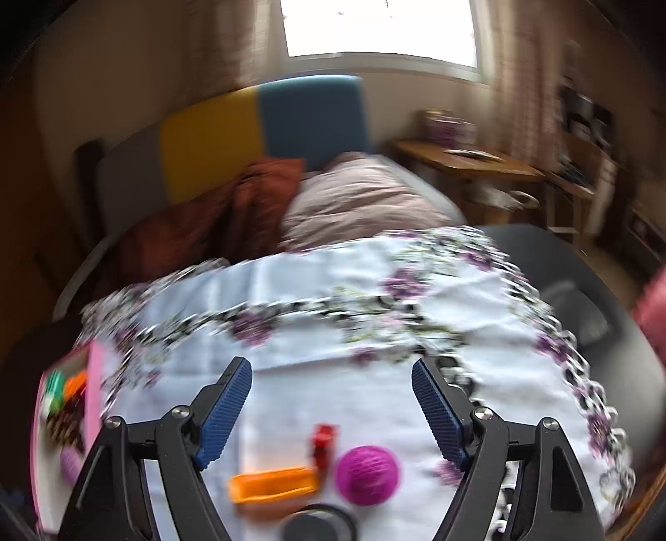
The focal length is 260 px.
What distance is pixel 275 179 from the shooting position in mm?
602

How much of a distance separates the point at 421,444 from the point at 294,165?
0.704 metres

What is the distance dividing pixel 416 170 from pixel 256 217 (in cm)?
77.3

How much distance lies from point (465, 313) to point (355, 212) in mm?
322

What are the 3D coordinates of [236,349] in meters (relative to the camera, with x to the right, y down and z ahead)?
(-0.114, 0.070, 0.286)

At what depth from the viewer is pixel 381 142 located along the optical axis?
1.050 meters

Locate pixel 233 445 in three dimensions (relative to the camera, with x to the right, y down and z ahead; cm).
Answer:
(-9.4, 14.7, 19.9)

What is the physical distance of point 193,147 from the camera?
0.690m

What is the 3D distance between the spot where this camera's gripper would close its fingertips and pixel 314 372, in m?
0.140

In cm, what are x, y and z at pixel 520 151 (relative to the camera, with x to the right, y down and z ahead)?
(103.2, -76.6, 95.3)

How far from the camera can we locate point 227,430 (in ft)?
0.259

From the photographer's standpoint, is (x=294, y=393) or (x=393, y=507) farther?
(x=294, y=393)

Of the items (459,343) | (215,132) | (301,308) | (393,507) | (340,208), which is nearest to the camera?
(393,507)

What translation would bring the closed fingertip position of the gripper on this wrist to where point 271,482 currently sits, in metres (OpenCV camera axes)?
(-0.050, 0.119, 0.032)

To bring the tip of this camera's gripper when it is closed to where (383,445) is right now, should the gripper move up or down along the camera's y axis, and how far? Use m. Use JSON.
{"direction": "down", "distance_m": 0.100}

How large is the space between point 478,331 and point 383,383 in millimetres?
136

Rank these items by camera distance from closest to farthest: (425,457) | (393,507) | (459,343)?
(393,507) < (425,457) < (459,343)

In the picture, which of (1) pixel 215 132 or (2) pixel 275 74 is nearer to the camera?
(1) pixel 215 132

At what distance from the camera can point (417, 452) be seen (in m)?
0.184

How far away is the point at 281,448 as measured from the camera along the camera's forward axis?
0.199 m

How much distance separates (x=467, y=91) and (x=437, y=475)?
62.52 inches

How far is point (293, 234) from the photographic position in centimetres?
55.1

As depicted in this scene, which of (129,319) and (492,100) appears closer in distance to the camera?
(129,319)

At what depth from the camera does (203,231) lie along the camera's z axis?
0.579 metres

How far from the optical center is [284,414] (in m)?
0.225

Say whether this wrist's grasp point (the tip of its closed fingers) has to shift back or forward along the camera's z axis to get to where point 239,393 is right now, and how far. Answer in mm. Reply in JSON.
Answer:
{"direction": "back", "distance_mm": 36}

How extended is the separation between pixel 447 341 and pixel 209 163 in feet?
2.855
